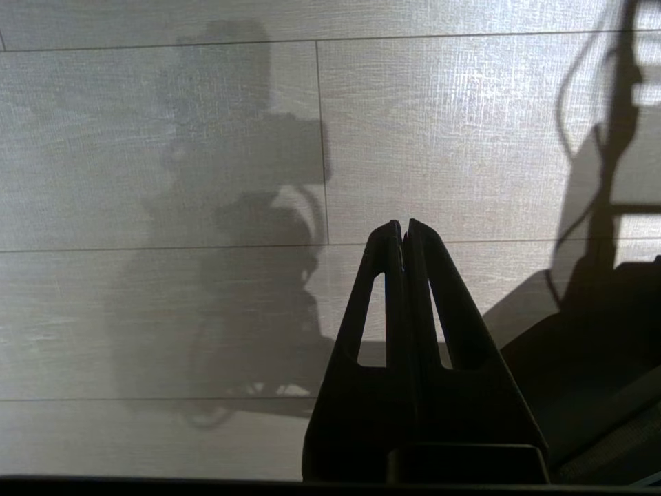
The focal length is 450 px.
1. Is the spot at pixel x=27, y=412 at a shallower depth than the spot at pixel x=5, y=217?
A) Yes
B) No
B
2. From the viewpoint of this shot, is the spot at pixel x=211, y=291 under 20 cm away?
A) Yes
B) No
B
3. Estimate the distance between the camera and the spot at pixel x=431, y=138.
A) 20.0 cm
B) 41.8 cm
B
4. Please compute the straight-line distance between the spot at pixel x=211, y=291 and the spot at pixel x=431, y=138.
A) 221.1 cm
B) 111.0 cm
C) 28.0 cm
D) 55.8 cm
C
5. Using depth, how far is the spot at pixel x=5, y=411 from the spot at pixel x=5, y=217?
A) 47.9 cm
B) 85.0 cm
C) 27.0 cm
C
